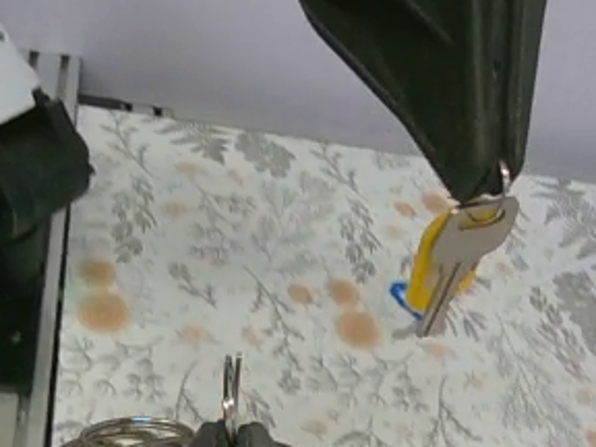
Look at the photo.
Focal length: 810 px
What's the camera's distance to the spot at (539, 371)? 67.6 centimetres
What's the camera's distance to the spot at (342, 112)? 89.7 centimetres
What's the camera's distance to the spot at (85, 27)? 79.6 centimetres
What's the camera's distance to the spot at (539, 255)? 79.2 centimetres
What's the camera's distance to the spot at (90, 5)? 78.0 centimetres
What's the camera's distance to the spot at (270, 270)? 67.3 centimetres
